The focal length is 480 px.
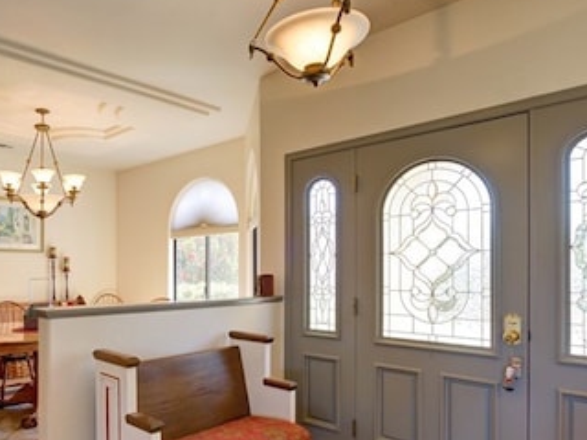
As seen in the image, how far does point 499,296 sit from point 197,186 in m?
4.06

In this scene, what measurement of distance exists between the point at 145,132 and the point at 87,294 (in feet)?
8.78

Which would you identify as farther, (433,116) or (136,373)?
(433,116)

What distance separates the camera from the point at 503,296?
9.49 feet

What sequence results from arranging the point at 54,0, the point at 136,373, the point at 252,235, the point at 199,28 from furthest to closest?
the point at 252,235, the point at 199,28, the point at 54,0, the point at 136,373

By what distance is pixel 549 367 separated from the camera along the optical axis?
2.74 metres

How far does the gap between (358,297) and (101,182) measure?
4.76m

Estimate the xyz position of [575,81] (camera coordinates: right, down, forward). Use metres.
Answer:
(1.29, -0.64, 2.81)

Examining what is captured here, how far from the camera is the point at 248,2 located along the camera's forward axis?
2935 mm

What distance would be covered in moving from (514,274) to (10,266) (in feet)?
17.7

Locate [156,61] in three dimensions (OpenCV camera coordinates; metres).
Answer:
(-1.03, -1.16, 3.52)

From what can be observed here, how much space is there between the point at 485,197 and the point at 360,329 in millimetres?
1054

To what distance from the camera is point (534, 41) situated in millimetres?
2940

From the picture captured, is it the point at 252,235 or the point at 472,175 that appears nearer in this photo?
the point at 472,175

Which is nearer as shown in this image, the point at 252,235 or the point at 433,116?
the point at 433,116

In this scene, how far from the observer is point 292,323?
3.53 m

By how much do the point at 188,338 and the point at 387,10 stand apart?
229 centimetres

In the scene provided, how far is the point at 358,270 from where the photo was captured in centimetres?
331

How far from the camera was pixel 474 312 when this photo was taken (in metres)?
2.99

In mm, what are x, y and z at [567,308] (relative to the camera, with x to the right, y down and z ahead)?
(1309, 469, 2744)

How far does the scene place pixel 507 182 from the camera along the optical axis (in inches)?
116

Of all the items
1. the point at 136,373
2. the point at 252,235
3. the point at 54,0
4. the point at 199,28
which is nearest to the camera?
the point at 136,373

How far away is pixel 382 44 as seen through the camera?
3407 millimetres
